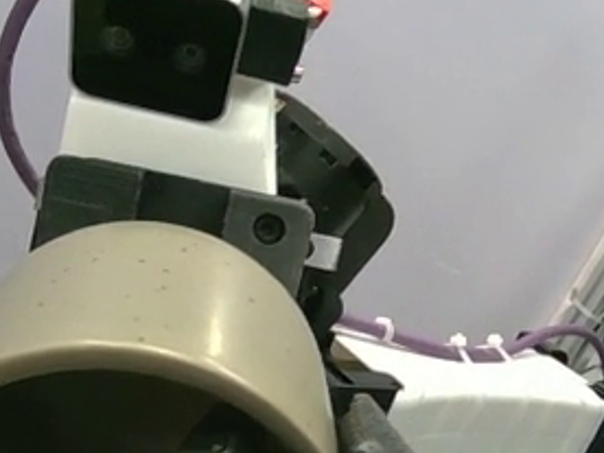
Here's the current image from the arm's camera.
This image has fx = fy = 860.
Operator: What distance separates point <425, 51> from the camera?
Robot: about 27.3 inches
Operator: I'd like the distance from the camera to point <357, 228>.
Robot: about 12.9 inches
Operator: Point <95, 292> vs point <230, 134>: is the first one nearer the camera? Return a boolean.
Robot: true
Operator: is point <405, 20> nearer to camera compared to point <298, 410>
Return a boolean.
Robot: false
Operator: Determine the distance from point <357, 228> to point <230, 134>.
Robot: about 4.1 inches
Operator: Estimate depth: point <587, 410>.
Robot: about 18.2 inches
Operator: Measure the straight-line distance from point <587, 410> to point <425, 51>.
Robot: about 13.3 inches
